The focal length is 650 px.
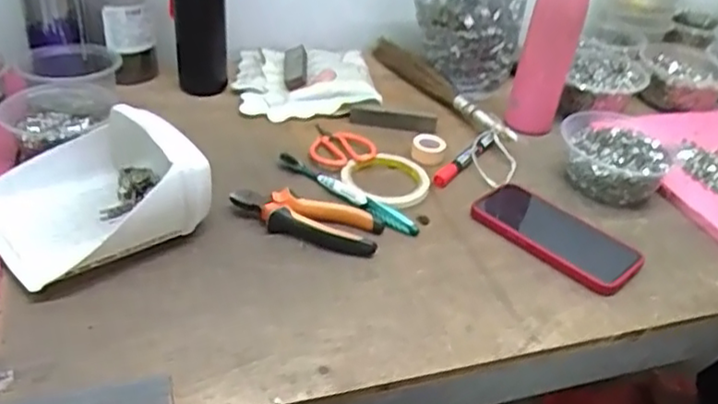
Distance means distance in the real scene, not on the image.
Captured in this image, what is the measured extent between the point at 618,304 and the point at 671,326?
0.156 feet

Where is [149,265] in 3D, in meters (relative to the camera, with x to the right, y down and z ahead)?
(-0.186, 0.056, 0.577)

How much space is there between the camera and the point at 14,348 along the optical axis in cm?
49.3

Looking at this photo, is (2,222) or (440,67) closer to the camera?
(2,222)

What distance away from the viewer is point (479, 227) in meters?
0.677

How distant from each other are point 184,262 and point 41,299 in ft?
0.388

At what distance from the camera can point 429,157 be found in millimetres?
766

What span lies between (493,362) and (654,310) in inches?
7.06

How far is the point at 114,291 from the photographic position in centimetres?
54.5

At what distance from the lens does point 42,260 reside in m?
0.589

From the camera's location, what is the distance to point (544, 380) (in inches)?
22.36

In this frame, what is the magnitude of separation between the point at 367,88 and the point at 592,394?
2.587 feet

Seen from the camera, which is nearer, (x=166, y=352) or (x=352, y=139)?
(x=166, y=352)

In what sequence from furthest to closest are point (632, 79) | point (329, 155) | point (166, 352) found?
point (632, 79) → point (329, 155) → point (166, 352)

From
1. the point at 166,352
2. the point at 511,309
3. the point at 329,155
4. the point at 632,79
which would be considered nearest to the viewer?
the point at 166,352

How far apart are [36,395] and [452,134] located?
558 millimetres

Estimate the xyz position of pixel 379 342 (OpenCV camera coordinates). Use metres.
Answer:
(0.017, 0.115, 0.531)

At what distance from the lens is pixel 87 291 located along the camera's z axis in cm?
54.1

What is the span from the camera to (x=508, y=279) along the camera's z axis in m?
0.606

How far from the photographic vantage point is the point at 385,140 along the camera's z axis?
0.819 meters

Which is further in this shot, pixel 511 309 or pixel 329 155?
pixel 329 155

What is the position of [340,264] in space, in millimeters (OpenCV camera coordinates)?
(-18, 58, 602)

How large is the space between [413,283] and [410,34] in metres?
0.527
